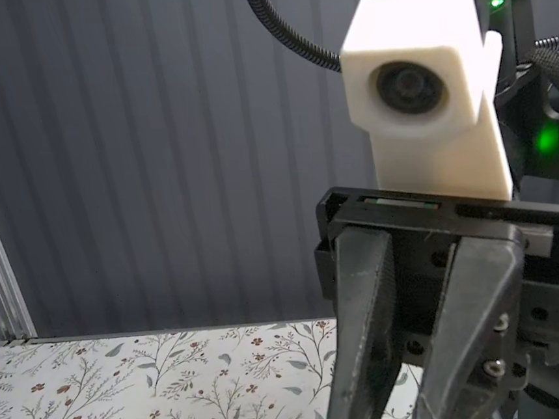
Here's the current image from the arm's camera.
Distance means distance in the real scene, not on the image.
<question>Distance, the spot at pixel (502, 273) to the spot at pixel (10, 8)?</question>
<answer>73.5 cm</answer>
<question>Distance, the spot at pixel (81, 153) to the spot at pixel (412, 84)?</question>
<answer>67.8 cm</answer>
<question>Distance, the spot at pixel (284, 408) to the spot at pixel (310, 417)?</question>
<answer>3.4 cm</answer>
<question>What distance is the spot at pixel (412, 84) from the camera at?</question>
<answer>12.0 cm</answer>
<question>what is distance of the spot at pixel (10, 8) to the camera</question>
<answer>66.0 cm</answer>
